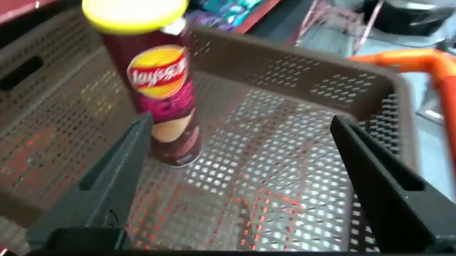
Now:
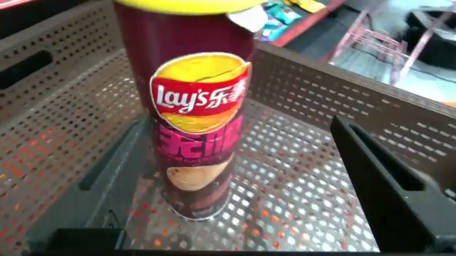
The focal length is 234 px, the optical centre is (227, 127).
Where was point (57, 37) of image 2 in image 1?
[44, 43]
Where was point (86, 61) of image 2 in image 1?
[72, 62]
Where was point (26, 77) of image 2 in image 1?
[23, 81]
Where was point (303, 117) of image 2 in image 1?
[261, 85]
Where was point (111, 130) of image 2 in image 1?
[105, 116]
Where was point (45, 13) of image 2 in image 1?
[30, 23]
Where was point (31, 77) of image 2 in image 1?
[28, 80]
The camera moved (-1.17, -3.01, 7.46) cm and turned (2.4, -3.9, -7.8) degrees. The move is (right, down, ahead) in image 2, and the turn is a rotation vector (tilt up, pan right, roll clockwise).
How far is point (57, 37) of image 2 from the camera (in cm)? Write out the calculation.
Match in image 1: (44, 43)
Lens distortion: small
With the camera's turn undone = (44, 43) rotated by (-2.4, 3.9, 7.8) degrees = (82, 36)
Disparity in x = 82 - 57 = 25 px
Pixels from centre = 82 - 227 = -145 px
Depth = (focal length * move right - pixels from centre * move ahead) / disparity = (234 * (-1.17) - (-145) * 7.46) / 25 = (-273.78 - (-1081.7)) / 25 = 807.92 / 25 = 32.3 cm
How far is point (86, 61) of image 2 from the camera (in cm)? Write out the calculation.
Match in image 1: (72, 62)
Lens distortion: small
With the camera's turn undone = (72, 62) rotated by (-2.4, 3.9, 7.8) degrees = (104, 57)
Disparity in x = 104 - 86 = 18 px
Pixels from centre = 104 - 227 = -123 px
Depth = (focal length * move right - pixels from centre * move ahead) / disparity = (234 * (-1.17) - (-123) * 7.46) / 18 = (-273.78 - (-917.58)) / 18 = 643.8 / 18 = 35.8 cm
